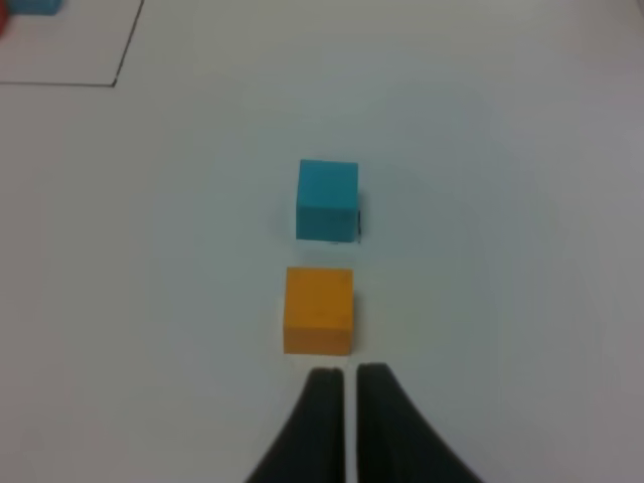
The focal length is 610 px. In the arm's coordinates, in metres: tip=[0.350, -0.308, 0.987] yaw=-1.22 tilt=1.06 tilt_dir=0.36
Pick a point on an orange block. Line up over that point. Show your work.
Orange block: pixel (318, 304)
Going straight down, the gripper lands: below the image
Error right in the image ≈ 0.000 m
Error up in the image ≈ 0.142 m
Image right, in the arm's axes = (cos(yaw), sin(yaw)) = (cos(-1.22), sin(-1.22)) = (0.344, -0.939)
Image up, in the arm's axes = (-sin(yaw), cos(yaw)) = (0.939, 0.344)
Move = error right × image right + error up × image up = 0.000 × (0.344, -0.939) + 0.142 × (0.939, 0.344) = (0.133, 0.049) m
Target = tip + move = (0.350, -0.308) + (0.133, 0.049) = (0.483, -0.259) m
Length of the move = √(0.133² + 0.049²) = 0.142 m
Lined up before moving (within 0.02 m)? 0.142 ≥ 0.02, so no
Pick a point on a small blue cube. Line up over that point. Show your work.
Small blue cube: pixel (327, 188)
Going straight down, the gripper lands: below the image
Error right in the image ≈ 0.007 m
Error up in the image ≈ 0.231 m
Image right, in the arm's axes = (cos(yaw), sin(yaw)) = (cos(-1.22), sin(-1.22)) = (0.344, -0.939)
Image up, in the arm's axes = (-sin(yaw), cos(yaw)) = (0.939, 0.344)
Move = error right × image right + error up × image up = 0.007 × (0.344, -0.939) + 0.231 × (0.939, 0.344) = (0.219, 0.073) m
Target = tip + move = (0.350, -0.308) + (0.219, 0.073) = (0.569, -0.235) m
Length of the move = √(0.219² + 0.073²) = 0.231 m
Lined up before moving (within 0.02 m)? 0.231 ≥ 0.02, so no
